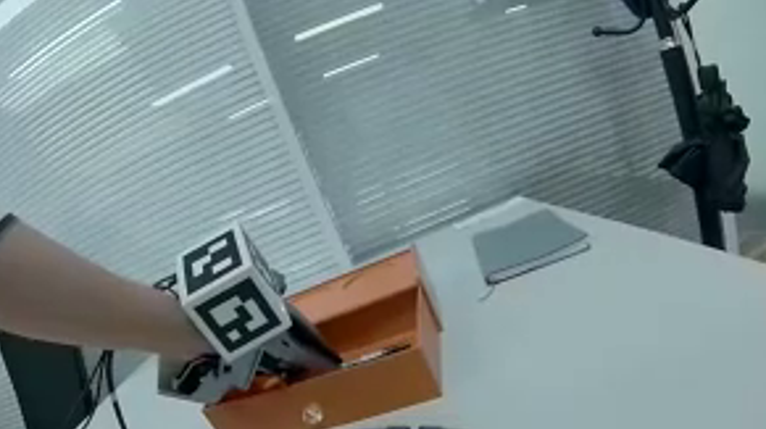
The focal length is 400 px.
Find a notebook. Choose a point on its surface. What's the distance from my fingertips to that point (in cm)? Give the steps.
Where the fingertips would meet: pixel (384, 415), depth ~ 10.7 cm
Notebook: pixel (506, 251), depth ~ 59.0 cm
Ahead = object depth - fingertip depth = 59.0 - 10.7 = 48.3 cm
Right of the fingertips ~ 15.4 cm
Down from the fingertips ~ -1.8 cm
Distance = sqrt(ahead**2 + right**2 + down**2) = sqrt(48.3**2 + 15.4**2 + (-1.8)**2) = 50.7 cm
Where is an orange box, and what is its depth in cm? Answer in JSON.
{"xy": [380, 306], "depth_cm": 45.5}
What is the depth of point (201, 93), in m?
0.86
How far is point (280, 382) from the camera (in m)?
0.36
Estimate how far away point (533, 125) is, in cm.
95.5
